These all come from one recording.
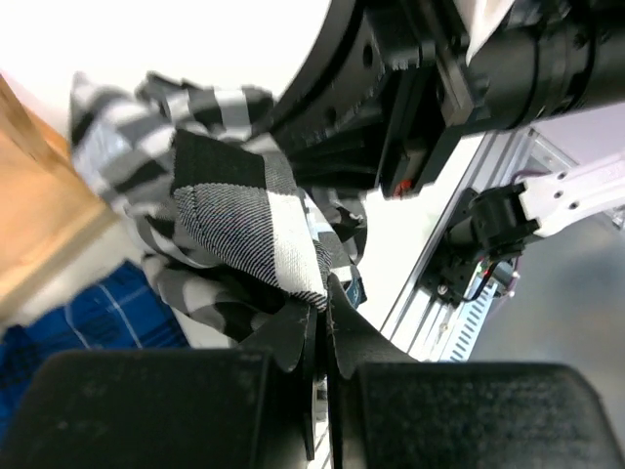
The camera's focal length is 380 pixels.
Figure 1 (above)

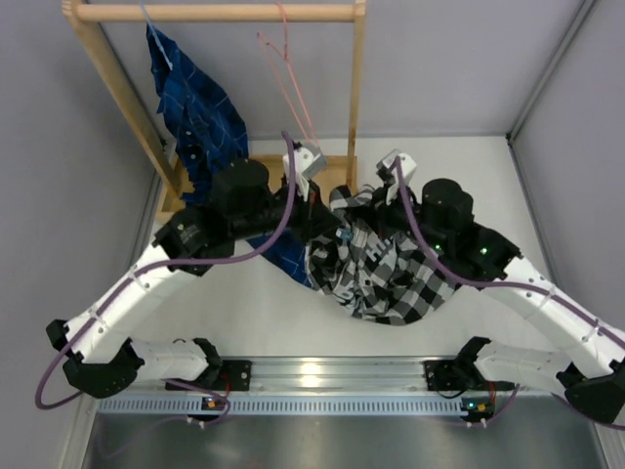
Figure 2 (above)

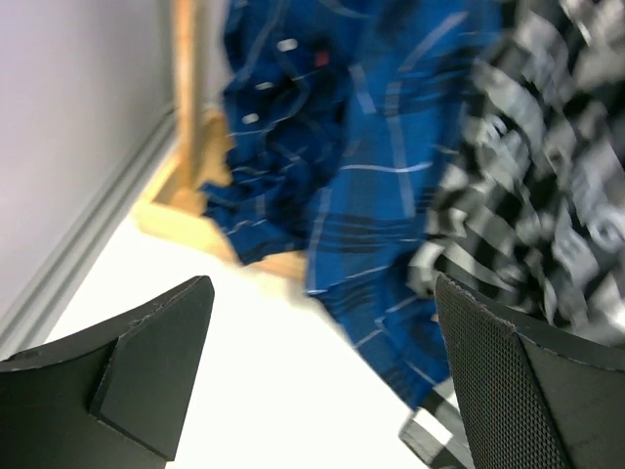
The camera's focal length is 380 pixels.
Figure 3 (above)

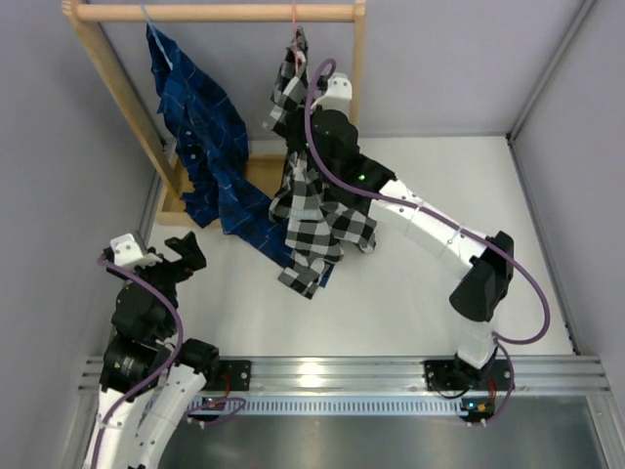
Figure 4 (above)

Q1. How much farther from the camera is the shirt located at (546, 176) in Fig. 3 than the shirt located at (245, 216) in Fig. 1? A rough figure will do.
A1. 33 centimeters

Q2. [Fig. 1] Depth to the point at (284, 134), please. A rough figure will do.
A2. 18 centimeters

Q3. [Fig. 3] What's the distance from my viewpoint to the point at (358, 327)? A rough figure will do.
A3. 45 centimeters

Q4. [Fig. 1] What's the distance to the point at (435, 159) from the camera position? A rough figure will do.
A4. 16 centimeters

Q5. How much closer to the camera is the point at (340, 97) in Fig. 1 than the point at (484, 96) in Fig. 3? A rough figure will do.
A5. 31 centimeters

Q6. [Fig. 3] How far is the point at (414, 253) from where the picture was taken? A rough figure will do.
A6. 43 centimeters

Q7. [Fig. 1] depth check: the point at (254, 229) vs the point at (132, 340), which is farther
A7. The point at (132, 340)

